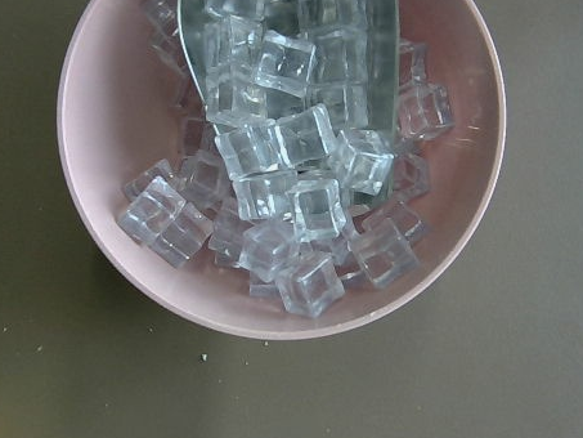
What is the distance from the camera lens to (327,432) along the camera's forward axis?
1.185 feet

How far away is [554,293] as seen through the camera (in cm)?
36.7

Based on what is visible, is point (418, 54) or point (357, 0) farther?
point (418, 54)

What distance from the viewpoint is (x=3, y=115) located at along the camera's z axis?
361 millimetres

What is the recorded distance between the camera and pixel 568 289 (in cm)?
36.7

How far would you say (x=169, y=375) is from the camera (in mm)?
360

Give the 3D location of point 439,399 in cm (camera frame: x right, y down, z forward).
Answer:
(8.8, 10.8, 36.4)

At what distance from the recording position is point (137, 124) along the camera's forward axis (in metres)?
0.320

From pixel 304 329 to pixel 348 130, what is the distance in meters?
0.093

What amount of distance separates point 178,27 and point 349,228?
125 millimetres

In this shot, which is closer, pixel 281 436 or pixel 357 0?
pixel 357 0

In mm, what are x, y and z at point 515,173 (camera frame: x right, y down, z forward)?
(137, -28, 368)

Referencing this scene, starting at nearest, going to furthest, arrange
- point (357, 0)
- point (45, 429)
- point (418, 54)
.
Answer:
point (357, 0)
point (418, 54)
point (45, 429)

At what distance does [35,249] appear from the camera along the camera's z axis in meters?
0.359

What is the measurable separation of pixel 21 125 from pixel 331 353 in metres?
0.236

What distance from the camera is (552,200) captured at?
36.8 cm

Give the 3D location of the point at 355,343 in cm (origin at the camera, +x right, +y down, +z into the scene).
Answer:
(3.9, 7.5, 36.3)

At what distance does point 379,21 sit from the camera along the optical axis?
10.70 inches

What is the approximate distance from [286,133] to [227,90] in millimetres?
34

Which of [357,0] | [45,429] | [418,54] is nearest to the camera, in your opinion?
[357,0]

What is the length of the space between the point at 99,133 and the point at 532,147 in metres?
0.255

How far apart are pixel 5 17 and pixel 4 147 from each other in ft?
0.269

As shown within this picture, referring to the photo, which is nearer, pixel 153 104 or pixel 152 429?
pixel 153 104
